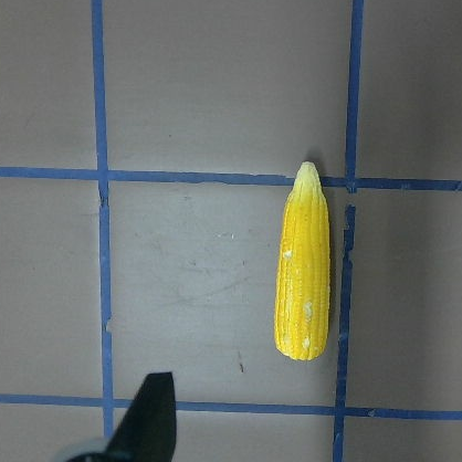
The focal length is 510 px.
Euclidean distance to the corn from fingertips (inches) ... 11.5
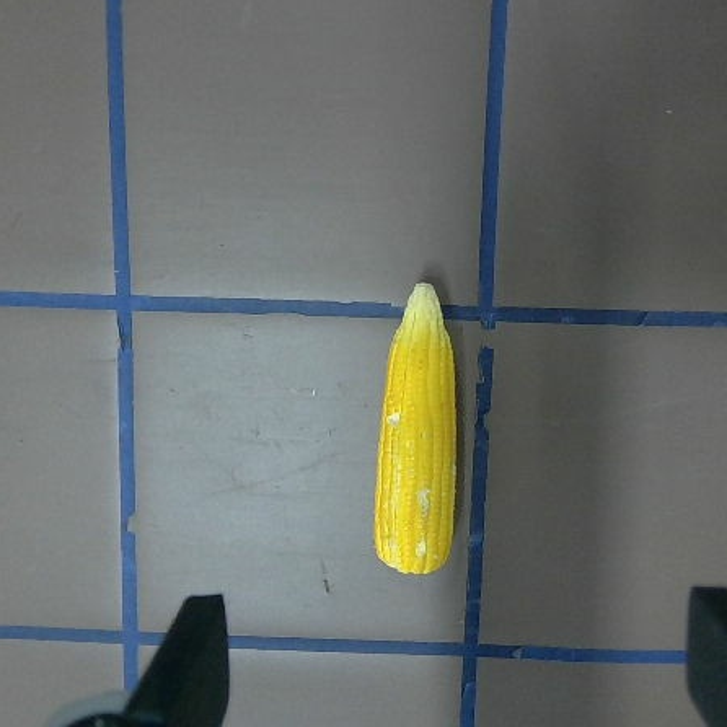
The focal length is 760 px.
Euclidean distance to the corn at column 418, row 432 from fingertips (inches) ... 11.6
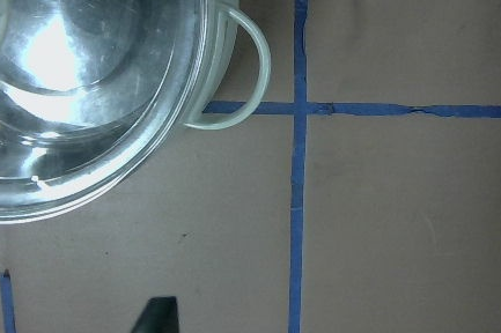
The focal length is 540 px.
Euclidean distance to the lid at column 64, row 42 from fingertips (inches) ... 11.5
